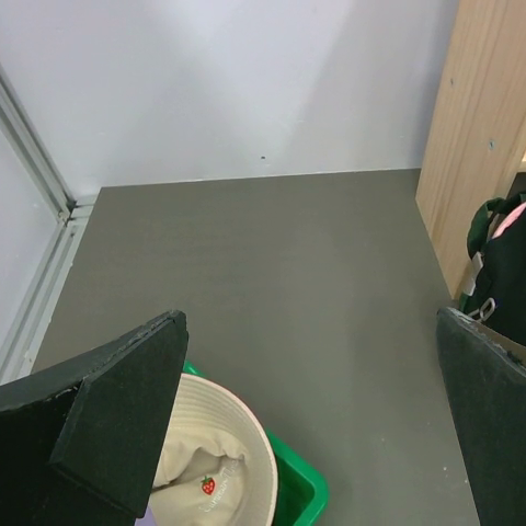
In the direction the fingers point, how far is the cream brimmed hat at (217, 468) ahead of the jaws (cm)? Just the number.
2.8
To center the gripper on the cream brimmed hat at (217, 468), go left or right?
left
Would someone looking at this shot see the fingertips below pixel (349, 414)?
no
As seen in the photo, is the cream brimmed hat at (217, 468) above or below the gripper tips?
below
